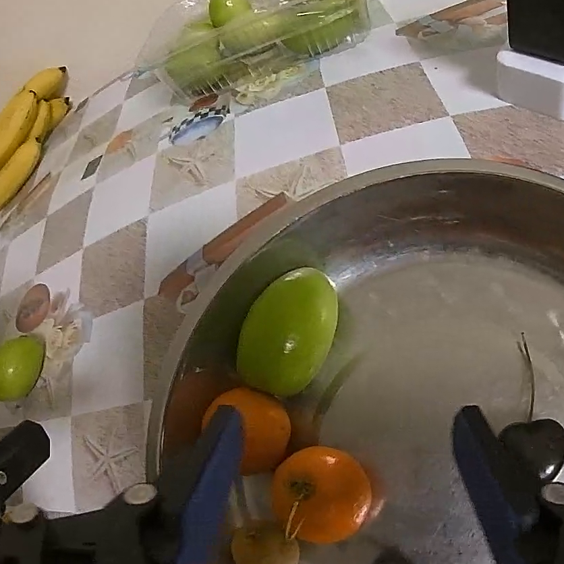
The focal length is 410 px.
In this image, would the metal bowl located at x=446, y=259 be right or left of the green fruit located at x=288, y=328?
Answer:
Right
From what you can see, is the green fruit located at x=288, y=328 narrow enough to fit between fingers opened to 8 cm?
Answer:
Yes
